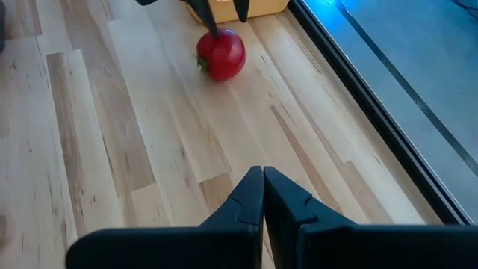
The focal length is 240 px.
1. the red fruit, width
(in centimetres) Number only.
6.4
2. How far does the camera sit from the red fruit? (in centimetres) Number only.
31.0
